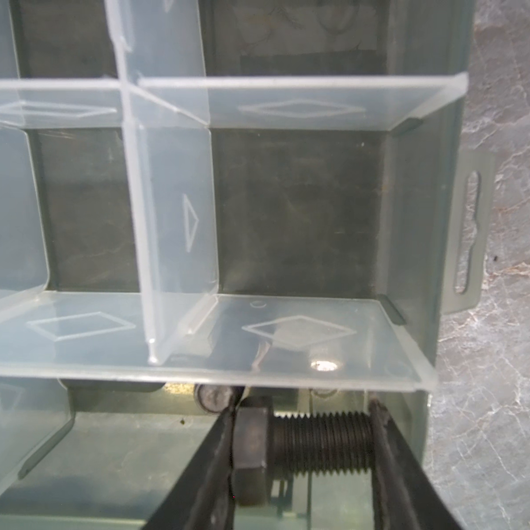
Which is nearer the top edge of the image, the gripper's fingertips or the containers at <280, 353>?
The containers at <280, 353>.
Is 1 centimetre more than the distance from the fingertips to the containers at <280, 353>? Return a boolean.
False
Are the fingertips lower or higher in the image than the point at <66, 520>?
Higher.
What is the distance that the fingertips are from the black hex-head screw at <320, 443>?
0.009 metres.
